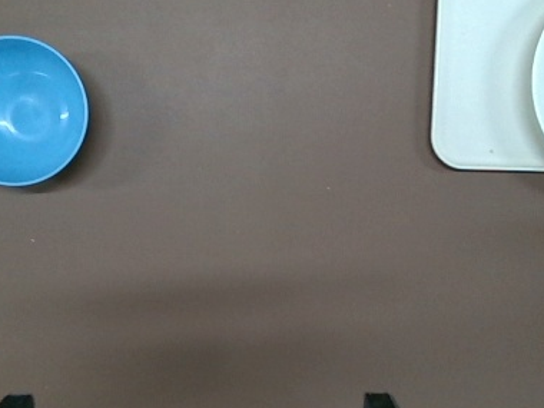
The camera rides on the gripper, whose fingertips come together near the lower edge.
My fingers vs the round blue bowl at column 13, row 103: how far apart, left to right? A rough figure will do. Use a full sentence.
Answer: The arm's lateral step to align the jaws with the round blue bowl at column 13, row 103 is 21 centimetres left.
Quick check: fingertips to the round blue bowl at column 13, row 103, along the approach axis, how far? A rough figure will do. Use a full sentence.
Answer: Looking down the gripper's axis, the fingertips are behind the round blue bowl at column 13, row 103 by 38 centimetres.
